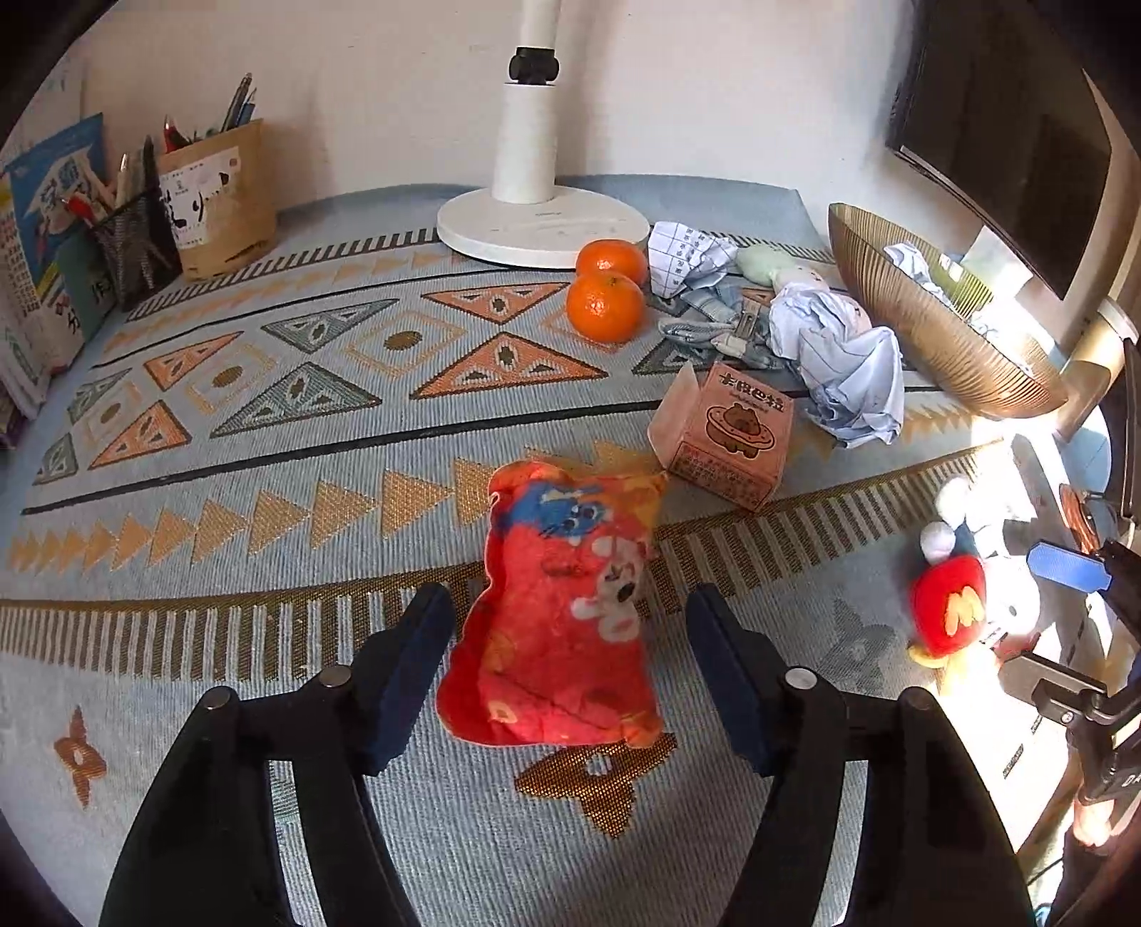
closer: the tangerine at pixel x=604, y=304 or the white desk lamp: tangerine
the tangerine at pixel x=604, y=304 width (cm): 3.7
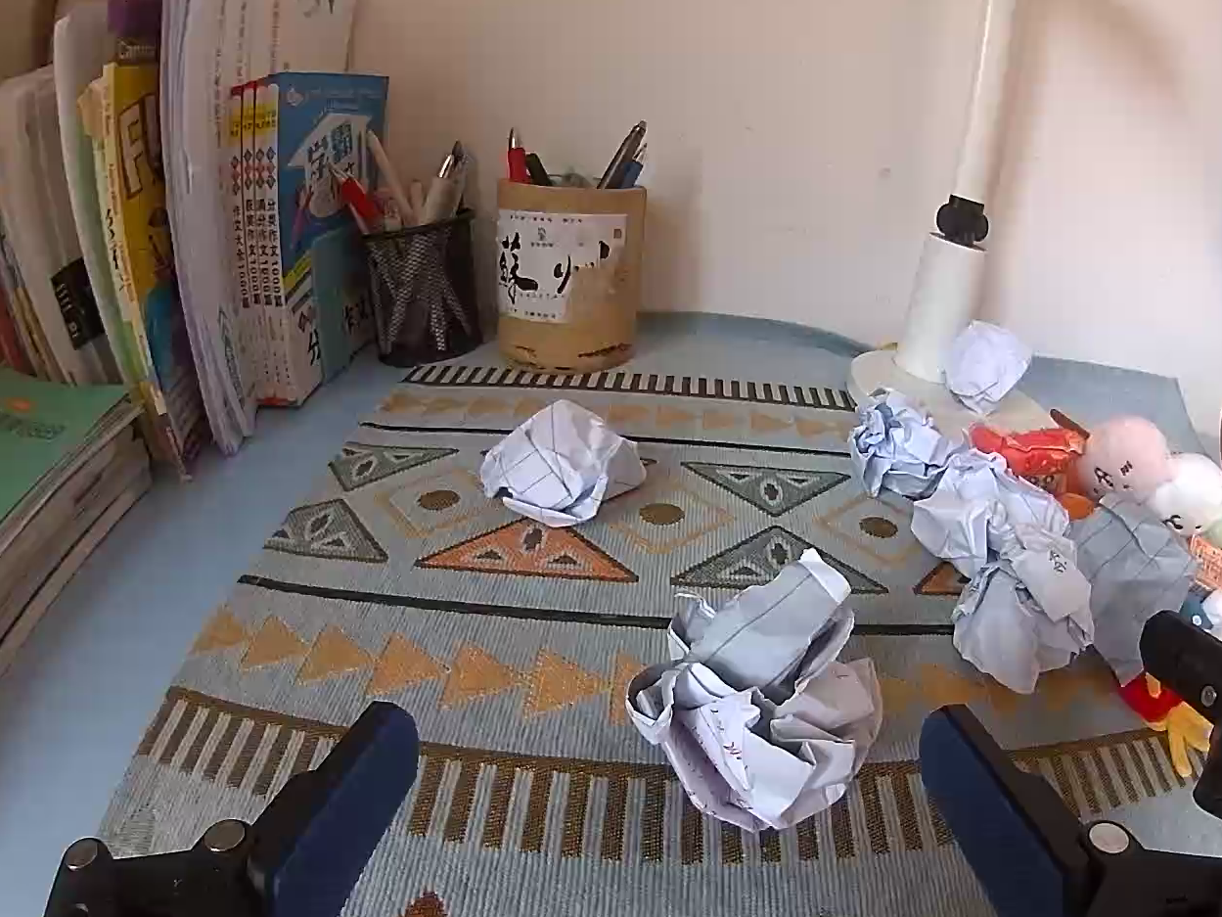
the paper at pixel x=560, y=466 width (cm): 5.5
